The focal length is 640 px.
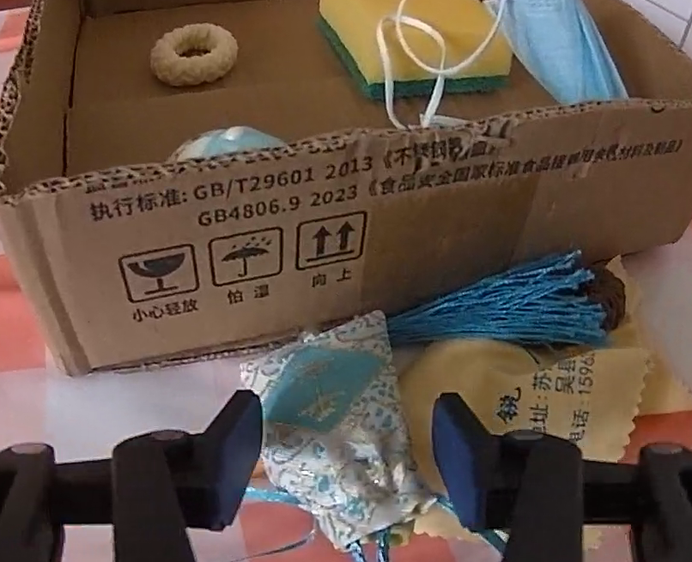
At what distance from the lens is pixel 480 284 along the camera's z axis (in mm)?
211

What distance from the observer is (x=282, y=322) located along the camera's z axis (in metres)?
0.199

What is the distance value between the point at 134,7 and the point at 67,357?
0.244 m

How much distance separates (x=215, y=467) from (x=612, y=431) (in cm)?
11.4

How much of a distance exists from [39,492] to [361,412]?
0.093 m

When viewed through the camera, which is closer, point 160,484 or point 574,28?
point 160,484

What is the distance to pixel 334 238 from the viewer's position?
0.583 feet

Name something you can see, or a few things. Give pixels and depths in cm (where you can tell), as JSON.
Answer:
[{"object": "yellow cloth", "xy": [537, 408], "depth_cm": 16.5}, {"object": "cream ring", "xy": [194, 57]}, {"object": "cardboard box", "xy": [443, 211], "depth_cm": 18.4}, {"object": "blue-and-white floral sachet", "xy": [336, 426], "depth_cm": 15.7}, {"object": "yellow sponge", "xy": [409, 31], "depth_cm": 25.6}, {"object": "blue face mask", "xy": [563, 39], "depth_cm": 19.5}]

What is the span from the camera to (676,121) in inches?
7.47

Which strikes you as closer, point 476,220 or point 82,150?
point 476,220

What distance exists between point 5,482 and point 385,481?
0.087 metres

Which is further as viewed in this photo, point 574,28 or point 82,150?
point 82,150

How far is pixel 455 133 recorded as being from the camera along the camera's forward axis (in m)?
0.164

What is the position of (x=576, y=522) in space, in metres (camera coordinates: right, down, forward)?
(0.029, 0.031, 0.073)

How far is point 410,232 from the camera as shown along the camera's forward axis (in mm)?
187

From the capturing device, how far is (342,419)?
0.159 m

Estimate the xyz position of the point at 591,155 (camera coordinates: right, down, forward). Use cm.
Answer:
(7.7, -3.9, 18.8)

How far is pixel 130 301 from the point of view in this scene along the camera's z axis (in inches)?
6.68
